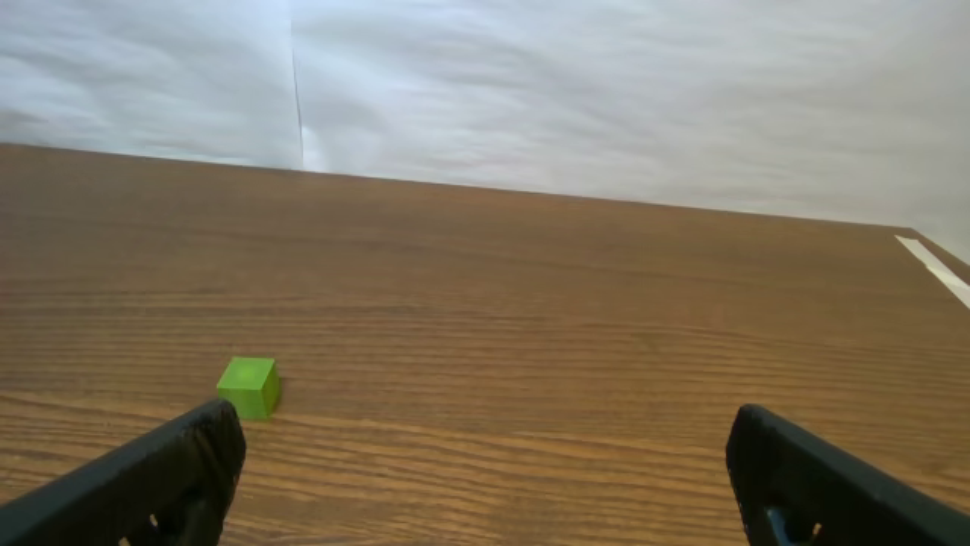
**Question:** Should the jaws be shifted right to match up with the green cube?
[a] No
[b] Yes
**Answer:** a

**Question:** tcp to the green cube along the approach axis, how far
[a] 7 centimeters
[b] 15 centimeters
**Answer:** b

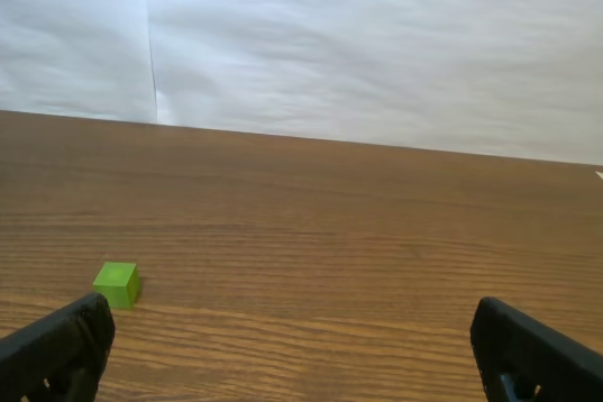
**Question:** Should the jaws be shifted right to match up with the green cube?
[a] Yes
[b] No
**Answer:** b

**Question:** tcp to the green cube along the approach axis, how far
[a] 10 centimeters
[b] 15 centimeters
**Answer:** b

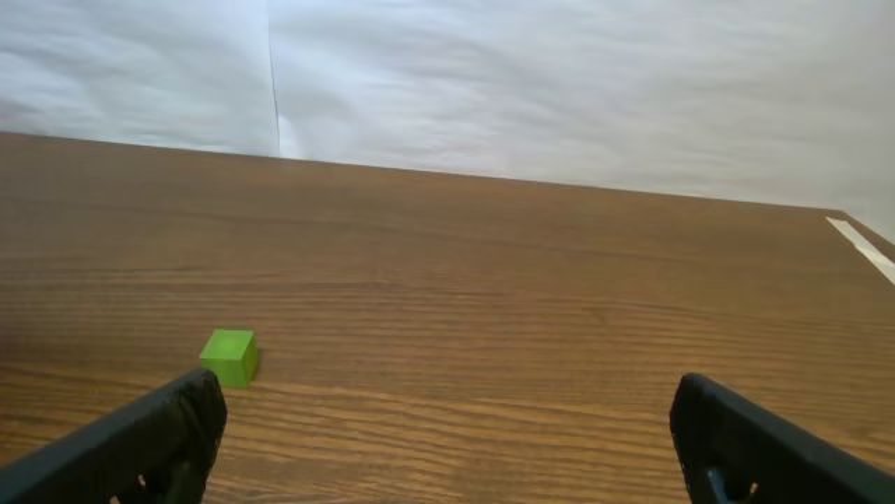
**Question:** Should the jaws be shifted right to match up with the green cube?
[a] Yes
[b] No
**Answer:** b

**Question:** tcp to the green cube along the approach axis, how far
[a] 15 centimeters
[b] 28 centimeters
**Answer:** a

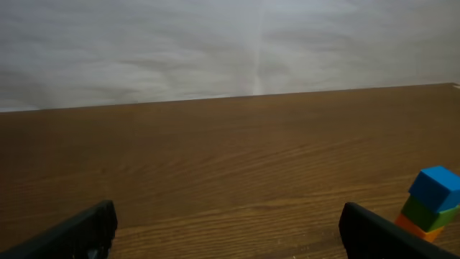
**Question:** Should the jaws be shifted right to match up with the green cube?
[a] No
[b] Yes
**Answer:** b

**Question:** tcp to the green cube along the approach axis, how far
[a] 9 centimeters
[b] 5 centimeters
**Answer:** a

